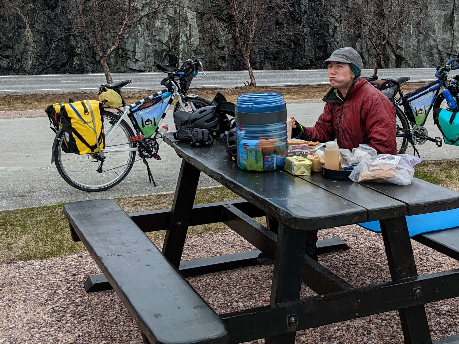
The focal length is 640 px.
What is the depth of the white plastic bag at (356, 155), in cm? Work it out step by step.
Edge pixels: (341, 159), (377, 152)
Real size ≈ 20.7 cm
Apparent size = √((377 - 341)² + (159 - 152)²) = 37 px
Depth = focal length · real size / apparent size = 640 · 20.7 / 37 = 358.1 cm
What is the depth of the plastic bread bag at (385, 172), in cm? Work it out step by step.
Edge pixels: (349, 178), (421, 159)
Real size ≈ 39.6 cm
Apparent size = √((421 - 349)² + (178 - 159)²) = 74 px
Depth = focal length · real size / apparent size = 640 · 39.6 / 74 = 342.5 cm
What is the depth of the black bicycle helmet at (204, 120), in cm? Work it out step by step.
Edge pixels: (187, 119), (223, 119)
Real size ≈ 25.1 cm
Apparent size = 223 - 187 = 36 px
Depth = focal length · real size / apparent size = 640 · 25.1 / 36 = 446.2 cm
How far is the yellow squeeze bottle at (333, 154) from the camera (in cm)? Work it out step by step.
Edge pixels: (331, 141), (332, 170)
Real size ≈ 15.4 cm
Apparent size = √((332 - 331)² + (170 - 141)²) = 29 px
Depth = focal length · real size / apparent size = 640 · 15.4 / 29 = 339.9 cm
